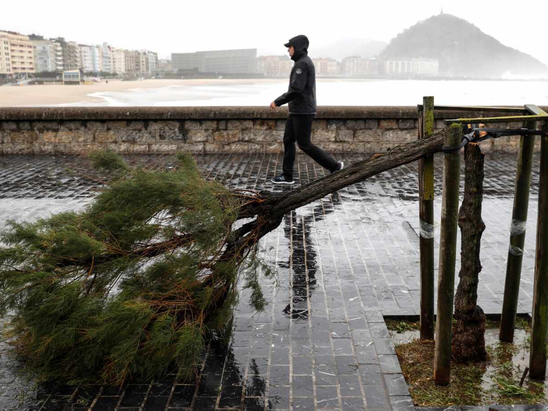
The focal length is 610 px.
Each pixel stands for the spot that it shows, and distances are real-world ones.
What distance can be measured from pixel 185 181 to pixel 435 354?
1.91m

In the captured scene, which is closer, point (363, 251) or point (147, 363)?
point (147, 363)

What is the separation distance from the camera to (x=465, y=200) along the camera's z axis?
374 cm

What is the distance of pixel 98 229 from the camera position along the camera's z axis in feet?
12.8

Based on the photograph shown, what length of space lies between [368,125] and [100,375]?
9815 millimetres

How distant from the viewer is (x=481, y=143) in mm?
12638

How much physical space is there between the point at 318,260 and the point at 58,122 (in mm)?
8722

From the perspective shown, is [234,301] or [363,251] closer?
[234,301]

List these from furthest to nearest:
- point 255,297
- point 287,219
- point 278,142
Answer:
point 278,142 → point 287,219 → point 255,297

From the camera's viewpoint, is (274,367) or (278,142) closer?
(274,367)

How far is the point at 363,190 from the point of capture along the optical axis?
363 inches

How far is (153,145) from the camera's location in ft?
42.2

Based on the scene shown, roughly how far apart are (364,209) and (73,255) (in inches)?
194

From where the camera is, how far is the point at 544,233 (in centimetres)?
356

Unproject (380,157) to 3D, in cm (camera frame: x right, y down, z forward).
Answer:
(68, -31, 384)

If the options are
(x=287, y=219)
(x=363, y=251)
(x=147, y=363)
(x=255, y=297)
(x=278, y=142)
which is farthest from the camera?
(x=278, y=142)

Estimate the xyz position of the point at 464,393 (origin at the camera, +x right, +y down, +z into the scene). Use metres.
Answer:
(1.14, 1.12, 3.59)

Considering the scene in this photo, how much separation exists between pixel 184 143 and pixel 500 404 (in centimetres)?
1018

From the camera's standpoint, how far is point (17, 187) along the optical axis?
31.4 ft

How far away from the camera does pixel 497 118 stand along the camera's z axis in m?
3.35

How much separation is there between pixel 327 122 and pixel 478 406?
31.7ft

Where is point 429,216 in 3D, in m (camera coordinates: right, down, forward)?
(1.04, 0.07, 4.03)

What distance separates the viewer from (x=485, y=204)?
8.26 m
